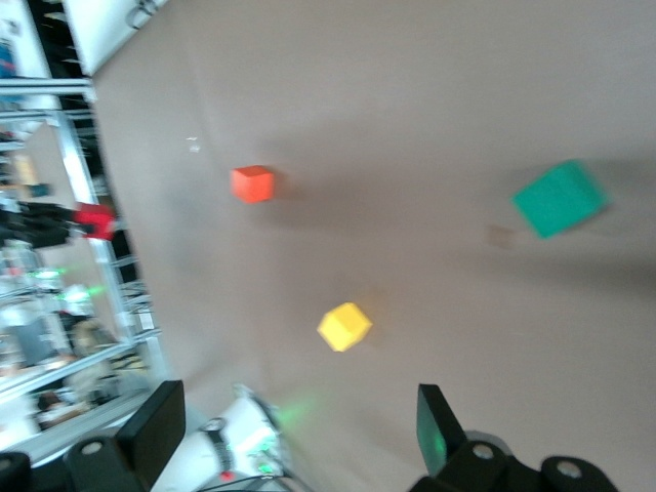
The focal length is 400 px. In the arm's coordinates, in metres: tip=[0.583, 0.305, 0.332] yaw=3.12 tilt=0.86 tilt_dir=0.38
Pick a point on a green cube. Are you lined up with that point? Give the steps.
Green cube: at (559, 200)
Where the gripper would land if it went straight down: (555, 223)
Offset right in the image ≈ -0.001 m
Offset up in the image ≈ 0.020 m
Image right, in the arm's axes = (cos(yaw), sin(yaw)) = (cos(3.12), sin(3.12)) = (-1.000, 0.022)
Image up, in the arm's axes = (-sin(yaw), cos(yaw)) = (-0.022, -1.000)
Move = offset right × image right + offset up × image up = -0.001 × (-1.000, 0.022) + 0.020 × (-0.022, -1.000) = (0.001, -0.020) m
Target = tip + move = (0.583, 0.305) + (0.001, -0.020) = (0.584, 0.285) m
Distance to move = √(0.001² + (-0.020)²) = 0.02002 m
Lined up (within 0.02 m)? 0.02002 ≥ 0.02, so no
